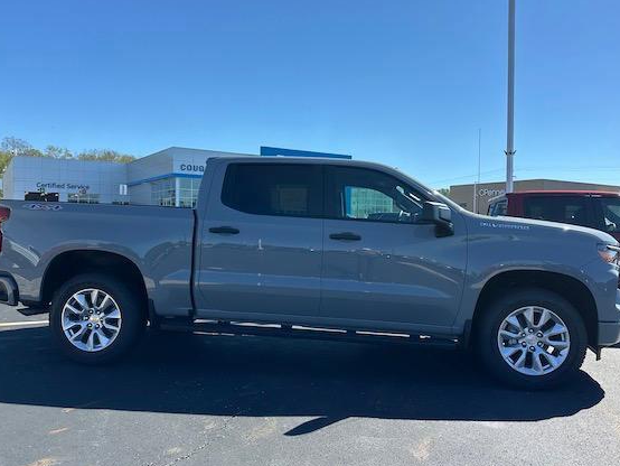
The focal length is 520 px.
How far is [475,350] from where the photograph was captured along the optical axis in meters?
4.99

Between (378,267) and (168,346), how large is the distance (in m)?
2.67

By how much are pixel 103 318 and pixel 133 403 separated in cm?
120

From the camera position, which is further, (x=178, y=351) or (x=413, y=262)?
(x=178, y=351)

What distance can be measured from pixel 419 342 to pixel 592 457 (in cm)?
162

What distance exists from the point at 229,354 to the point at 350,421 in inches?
81.5

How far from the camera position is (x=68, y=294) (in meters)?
5.03

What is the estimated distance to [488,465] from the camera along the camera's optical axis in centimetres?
326

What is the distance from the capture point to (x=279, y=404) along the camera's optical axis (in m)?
4.16

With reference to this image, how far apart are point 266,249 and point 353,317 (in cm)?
101

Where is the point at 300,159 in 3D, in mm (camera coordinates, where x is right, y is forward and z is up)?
(-92, 5045, 713)

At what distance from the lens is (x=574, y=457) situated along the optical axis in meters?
3.38

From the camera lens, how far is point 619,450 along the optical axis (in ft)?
11.5

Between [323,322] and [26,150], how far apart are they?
84.6 meters

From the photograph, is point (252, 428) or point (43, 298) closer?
point (252, 428)

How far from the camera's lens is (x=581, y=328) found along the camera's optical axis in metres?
4.59

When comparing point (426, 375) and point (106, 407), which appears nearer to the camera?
point (106, 407)

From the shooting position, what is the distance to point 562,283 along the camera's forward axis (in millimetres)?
4800

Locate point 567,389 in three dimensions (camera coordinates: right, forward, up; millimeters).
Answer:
(2330, 4695, -1410)

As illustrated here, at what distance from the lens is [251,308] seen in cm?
486

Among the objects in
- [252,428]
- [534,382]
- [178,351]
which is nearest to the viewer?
[252,428]

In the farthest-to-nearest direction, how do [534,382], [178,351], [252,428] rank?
[178,351] → [534,382] → [252,428]

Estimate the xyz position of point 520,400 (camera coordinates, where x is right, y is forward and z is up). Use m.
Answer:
(1.78, 4.38, -1.41)
